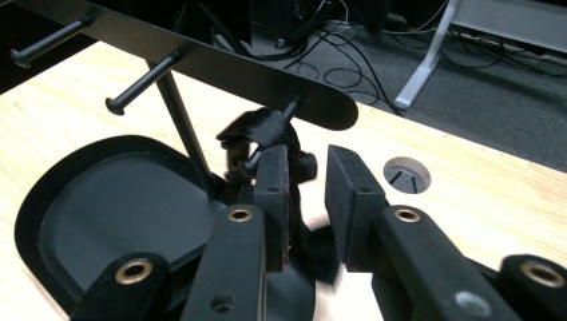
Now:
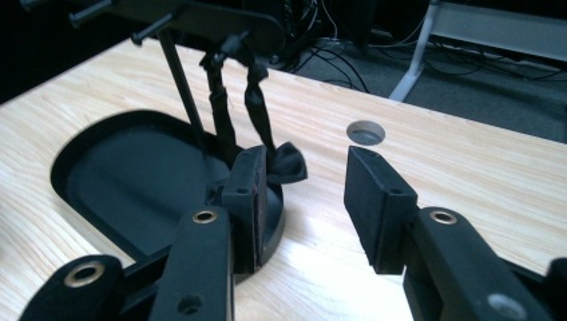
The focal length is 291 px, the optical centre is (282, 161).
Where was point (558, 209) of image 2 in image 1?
out of view
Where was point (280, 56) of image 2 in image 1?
[286, 40]
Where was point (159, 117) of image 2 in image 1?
[154, 144]
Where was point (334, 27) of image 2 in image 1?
[346, 9]
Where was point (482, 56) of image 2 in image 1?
[501, 48]
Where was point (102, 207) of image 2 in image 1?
[82, 269]
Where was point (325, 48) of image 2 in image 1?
[335, 33]
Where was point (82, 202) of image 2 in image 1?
[58, 259]
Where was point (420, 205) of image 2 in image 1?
hidden
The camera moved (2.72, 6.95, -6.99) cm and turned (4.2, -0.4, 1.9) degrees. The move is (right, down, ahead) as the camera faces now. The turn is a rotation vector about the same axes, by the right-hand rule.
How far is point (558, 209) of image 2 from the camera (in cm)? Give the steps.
In image 1: out of view, so can't triangulate
Depth ≈ 29.2 cm
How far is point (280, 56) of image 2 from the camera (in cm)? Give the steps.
In image 1: (286, 40)
Lens distortion: small
With the camera's turn undone = (286, 40) rotated by (-4.2, 0.4, -1.9) degrees = (284, 64)
Disparity in y = 64 - 56 = 8 px, too small to triangulate
Depth ≈ 172.0 cm
